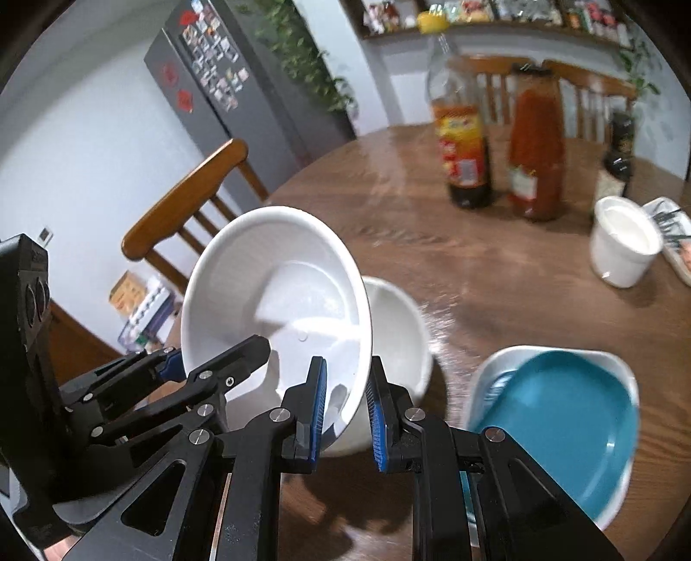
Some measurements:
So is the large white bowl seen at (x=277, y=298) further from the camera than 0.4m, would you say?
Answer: No
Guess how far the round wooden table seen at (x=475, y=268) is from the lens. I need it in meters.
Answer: 0.25m
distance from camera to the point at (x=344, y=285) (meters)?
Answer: 0.13m
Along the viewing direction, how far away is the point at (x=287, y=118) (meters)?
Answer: 1.01m
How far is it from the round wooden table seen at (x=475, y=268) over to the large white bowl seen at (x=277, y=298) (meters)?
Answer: 0.20m
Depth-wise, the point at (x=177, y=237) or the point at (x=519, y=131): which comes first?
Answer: The point at (x=519, y=131)
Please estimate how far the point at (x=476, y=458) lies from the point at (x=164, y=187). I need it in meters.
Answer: 1.90m
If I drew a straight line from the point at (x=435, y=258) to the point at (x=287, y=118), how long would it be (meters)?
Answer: 1.13m
